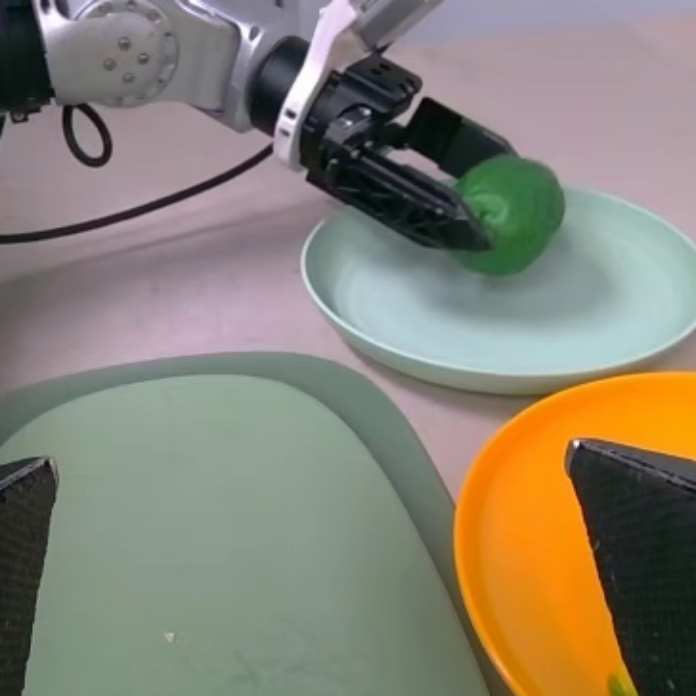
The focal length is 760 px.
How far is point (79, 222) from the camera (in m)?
0.48
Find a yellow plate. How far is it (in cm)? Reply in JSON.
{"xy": [524, 559], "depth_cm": 24.8}
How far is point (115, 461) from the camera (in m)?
0.31
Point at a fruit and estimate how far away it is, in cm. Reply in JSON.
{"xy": [511, 194], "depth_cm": 34.3}
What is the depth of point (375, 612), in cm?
24.4
